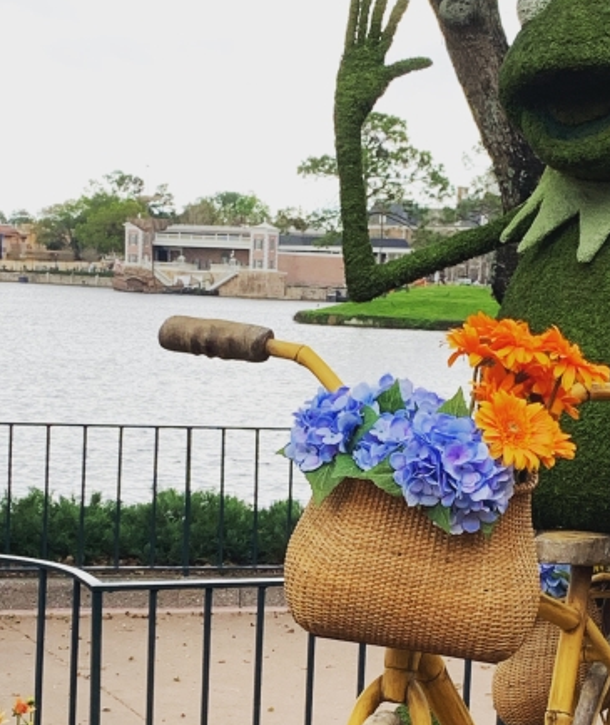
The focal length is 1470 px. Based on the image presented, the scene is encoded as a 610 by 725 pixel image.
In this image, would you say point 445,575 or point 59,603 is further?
point 59,603

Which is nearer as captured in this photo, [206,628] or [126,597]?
[206,628]

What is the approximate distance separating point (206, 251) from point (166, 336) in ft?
120

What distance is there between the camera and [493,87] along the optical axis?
5.22m

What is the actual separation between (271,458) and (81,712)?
8718 millimetres

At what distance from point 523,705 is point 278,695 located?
335 cm

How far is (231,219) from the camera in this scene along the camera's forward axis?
4449cm

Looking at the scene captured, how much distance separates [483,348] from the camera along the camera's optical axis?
2.60 metres

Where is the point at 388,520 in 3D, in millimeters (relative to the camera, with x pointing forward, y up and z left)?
(2391, -257, -136)

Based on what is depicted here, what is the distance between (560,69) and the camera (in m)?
3.14

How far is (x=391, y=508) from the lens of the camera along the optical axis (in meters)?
2.39

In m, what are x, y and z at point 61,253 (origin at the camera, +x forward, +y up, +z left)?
(46.18, 3.35, 7.53)

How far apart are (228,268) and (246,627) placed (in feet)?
98.8

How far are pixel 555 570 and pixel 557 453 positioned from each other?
1321 millimetres

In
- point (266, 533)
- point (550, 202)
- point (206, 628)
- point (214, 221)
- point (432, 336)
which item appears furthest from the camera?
point (214, 221)

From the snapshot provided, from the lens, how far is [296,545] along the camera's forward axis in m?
2.49

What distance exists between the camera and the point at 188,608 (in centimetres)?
871

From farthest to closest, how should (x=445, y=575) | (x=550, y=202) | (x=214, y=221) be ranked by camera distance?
1. (x=214, y=221)
2. (x=550, y=202)
3. (x=445, y=575)

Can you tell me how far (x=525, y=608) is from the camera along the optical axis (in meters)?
2.44

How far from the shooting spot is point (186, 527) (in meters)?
9.32

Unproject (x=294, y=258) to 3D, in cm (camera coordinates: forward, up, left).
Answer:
(4305, 299, 28)

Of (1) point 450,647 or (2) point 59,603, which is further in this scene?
(2) point 59,603

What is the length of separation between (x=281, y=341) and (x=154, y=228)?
39.0 meters
